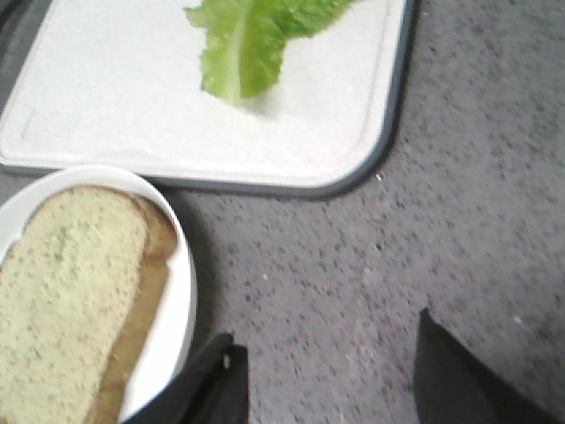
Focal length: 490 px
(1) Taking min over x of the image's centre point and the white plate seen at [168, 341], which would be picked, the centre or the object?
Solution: the object
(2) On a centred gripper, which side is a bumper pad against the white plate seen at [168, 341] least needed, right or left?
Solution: right
